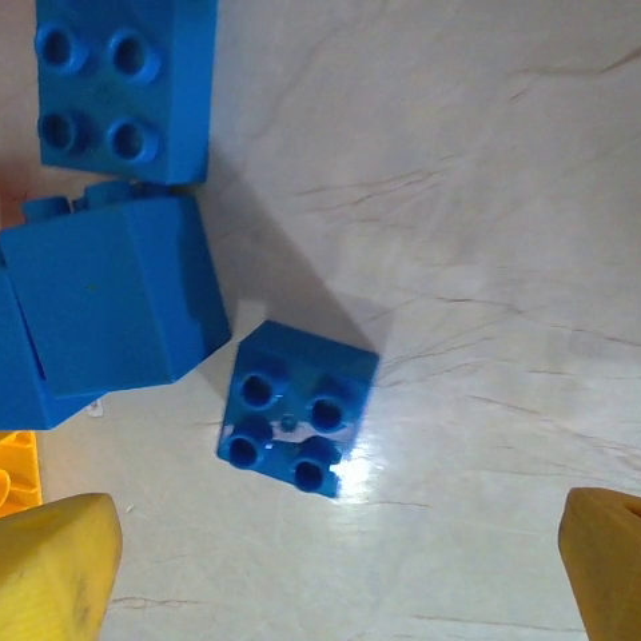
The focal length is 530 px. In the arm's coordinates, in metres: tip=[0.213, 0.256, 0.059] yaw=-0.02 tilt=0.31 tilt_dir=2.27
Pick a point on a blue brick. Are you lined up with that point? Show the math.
Blue brick: pixel (298, 425)
Spot straight below the gripper: (373, 417)
Offset right in the picture ≈ -0.015 m
Offset up in the picture ≈ 0.006 m
Picture right, in the arm's axes = (cos(yaw), sin(yaw)) = (cos(-0.02), sin(-0.02)) = (1.000, -0.020)
Picture up, in the arm's axes = (-sin(yaw), cos(yaw)) = (0.020, 1.000)
Move = offset right · picture right + offset up · picture up = -0.015 · (1.000, -0.020) + 0.006 · (0.020, 1.000) = (-0.015, 0.006) m
New position = tip + move = (0.213, 0.256) + (-0.015, 0.006) = (0.198, 0.262) m
Distance to move = √((-0.015)² + 0.006²) = 0.016 m
Lined up (within 0.02 m)? 0.016 < 0.02, so yes
